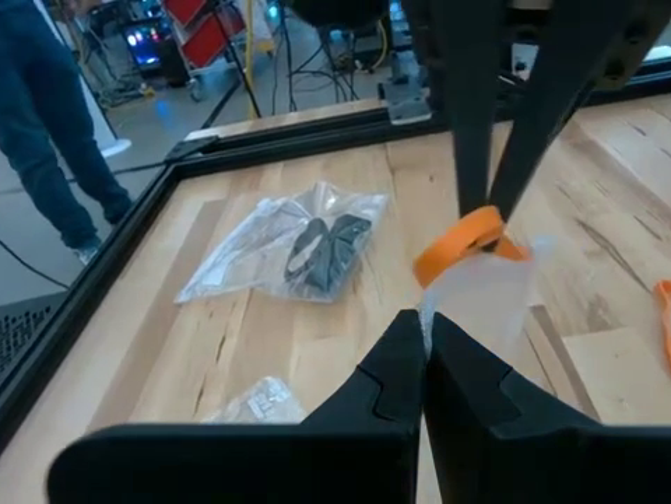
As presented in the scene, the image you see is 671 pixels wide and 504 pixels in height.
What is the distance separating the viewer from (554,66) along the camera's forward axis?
0.119 meters

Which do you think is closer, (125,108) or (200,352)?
(200,352)

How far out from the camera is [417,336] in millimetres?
88

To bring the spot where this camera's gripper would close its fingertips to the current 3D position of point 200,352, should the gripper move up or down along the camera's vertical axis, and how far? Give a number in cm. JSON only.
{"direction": "down", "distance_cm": 5.3}

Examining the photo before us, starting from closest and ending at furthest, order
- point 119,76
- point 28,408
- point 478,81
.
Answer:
point 478,81 → point 28,408 → point 119,76

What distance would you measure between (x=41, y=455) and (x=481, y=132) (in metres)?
0.321

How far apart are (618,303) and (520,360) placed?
0.273 feet

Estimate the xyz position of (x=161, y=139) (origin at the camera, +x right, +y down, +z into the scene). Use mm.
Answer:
(-1206, -787, 3306)

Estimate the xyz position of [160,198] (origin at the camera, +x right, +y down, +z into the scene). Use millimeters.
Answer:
(-206, -64, 561)

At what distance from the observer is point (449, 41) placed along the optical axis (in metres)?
0.126

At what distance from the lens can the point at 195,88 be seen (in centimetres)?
380.4

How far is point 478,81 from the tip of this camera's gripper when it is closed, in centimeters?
7.4

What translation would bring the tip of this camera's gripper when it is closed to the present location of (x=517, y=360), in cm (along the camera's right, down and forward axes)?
(8.9, 4.6, 15.6)

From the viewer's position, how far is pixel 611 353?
251 mm

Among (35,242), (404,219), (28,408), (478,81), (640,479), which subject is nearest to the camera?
(640,479)

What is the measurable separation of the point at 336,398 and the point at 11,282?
2460 millimetres

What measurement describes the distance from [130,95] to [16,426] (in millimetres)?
4284

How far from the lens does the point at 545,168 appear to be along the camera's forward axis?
437mm

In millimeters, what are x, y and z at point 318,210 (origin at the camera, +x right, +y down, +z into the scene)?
(-16, -40, 445)

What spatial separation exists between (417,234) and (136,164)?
294.4 centimetres

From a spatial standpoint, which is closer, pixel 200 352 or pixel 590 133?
pixel 200 352

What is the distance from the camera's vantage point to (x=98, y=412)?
31.4cm

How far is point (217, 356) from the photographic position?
1.085ft

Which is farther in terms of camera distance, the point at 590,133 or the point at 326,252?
the point at 590,133

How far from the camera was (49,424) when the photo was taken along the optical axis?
31.5 centimetres

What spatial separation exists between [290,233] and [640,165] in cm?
33.7

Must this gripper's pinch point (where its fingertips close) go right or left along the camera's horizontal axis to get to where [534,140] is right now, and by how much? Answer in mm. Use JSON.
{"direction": "right", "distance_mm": 35}
